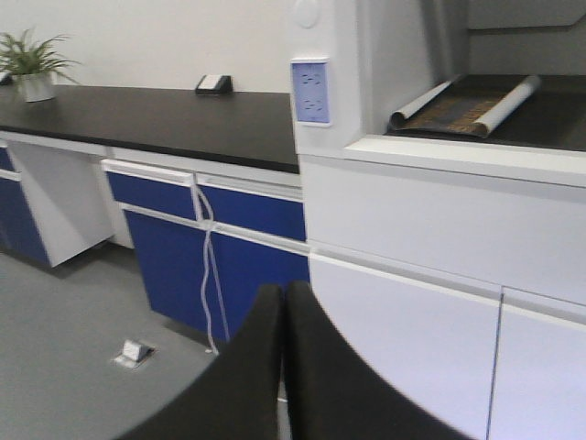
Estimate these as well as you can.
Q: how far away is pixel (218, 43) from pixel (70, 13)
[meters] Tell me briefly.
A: In the real scene, pixel (70, 13) and pixel (218, 43) are separated by 0.94 m, point to point.
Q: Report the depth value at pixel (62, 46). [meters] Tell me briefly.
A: Pixel (62, 46) appears at a camera distance of 2.40 m.
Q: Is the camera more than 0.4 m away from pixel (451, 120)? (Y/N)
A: Y
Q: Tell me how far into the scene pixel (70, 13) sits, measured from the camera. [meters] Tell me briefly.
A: Looking through the camera, pixel (70, 13) is about 2.25 m away.
